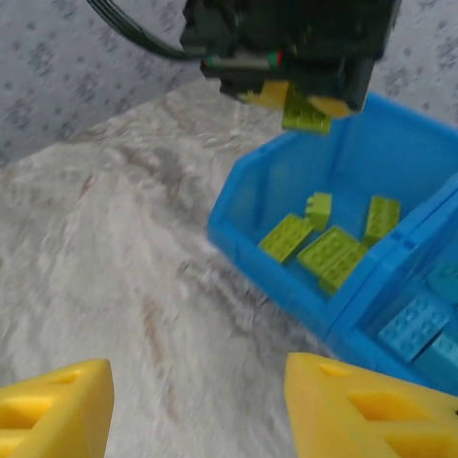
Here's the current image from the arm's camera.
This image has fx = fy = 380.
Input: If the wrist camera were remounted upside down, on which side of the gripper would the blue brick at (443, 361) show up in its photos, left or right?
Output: Left
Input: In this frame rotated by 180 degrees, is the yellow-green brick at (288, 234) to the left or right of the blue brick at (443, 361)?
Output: Right
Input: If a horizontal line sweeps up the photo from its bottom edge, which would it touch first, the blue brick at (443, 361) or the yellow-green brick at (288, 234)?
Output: The blue brick
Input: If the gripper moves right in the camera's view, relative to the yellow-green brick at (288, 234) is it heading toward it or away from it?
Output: Toward it
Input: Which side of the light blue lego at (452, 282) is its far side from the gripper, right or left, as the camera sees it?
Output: Right
